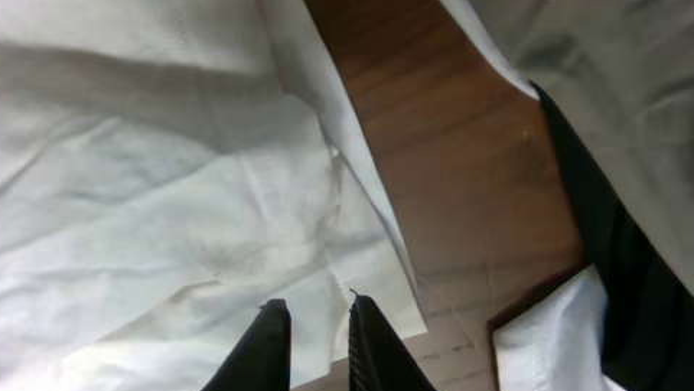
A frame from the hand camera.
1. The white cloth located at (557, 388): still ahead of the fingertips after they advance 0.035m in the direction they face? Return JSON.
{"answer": true}
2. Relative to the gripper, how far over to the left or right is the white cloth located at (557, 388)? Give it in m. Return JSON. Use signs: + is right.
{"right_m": 0.095}
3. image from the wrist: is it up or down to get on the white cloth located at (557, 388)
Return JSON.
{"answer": "down"}
